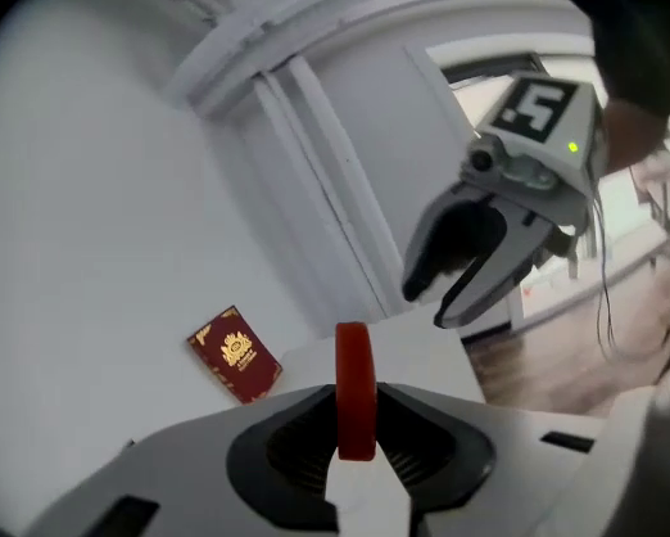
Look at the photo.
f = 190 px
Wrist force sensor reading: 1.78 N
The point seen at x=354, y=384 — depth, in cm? Approximately 8.6 cm
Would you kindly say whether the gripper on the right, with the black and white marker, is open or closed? It is open
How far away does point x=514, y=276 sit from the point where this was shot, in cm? Approximately 9.2 cm
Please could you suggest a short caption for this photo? Robot grippers in a white room
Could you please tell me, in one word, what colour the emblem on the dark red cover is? Gold
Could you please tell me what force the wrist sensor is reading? 1.78 N
